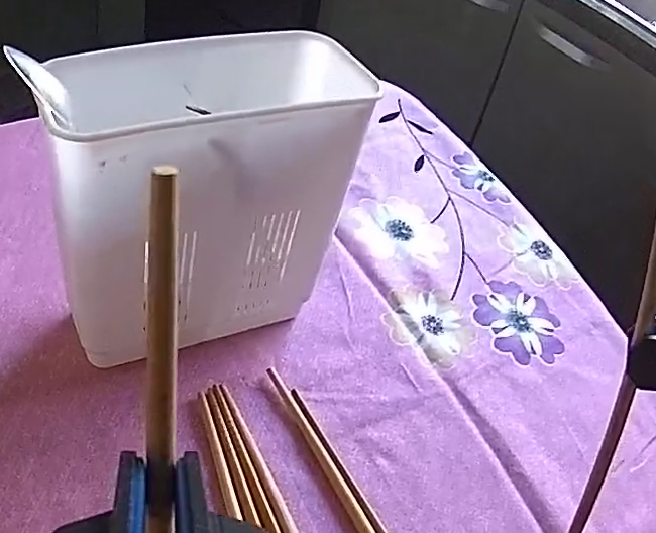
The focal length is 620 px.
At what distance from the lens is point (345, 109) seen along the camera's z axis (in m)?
0.260

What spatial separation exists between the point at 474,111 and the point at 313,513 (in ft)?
2.898

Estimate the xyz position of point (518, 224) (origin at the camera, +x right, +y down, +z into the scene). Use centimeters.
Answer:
(16.0, -3.6, 50.0)

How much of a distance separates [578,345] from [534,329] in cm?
3.9

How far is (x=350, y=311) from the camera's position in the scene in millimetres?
391

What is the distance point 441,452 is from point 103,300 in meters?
0.202

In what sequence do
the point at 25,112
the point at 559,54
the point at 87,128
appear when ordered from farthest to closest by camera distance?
1. the point at 25,112
2. the point at 559,54
3. the point at 87,128

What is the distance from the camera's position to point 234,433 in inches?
12.10

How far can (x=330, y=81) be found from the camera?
0.973ft

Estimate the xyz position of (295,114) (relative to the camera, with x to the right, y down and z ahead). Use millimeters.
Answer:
(-11, -61, 246)

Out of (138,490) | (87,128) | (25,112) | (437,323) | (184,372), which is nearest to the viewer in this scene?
(138,490)

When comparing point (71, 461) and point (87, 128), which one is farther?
point (71, 461)

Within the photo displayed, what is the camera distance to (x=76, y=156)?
0.686 ft

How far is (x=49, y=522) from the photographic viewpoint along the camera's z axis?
0.828 ft

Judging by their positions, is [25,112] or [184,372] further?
[25,112]

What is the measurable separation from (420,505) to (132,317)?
0.179 m

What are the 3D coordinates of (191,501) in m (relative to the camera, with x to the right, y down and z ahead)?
(-0.022, 0.040, 0.099)

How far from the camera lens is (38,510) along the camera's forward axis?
0.834ft

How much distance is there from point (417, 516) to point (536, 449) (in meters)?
0.096

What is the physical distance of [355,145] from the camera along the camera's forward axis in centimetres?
28.1

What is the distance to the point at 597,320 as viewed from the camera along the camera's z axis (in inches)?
17.61

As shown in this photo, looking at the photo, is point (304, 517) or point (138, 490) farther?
point (304, 517)

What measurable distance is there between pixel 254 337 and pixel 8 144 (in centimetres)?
25.5
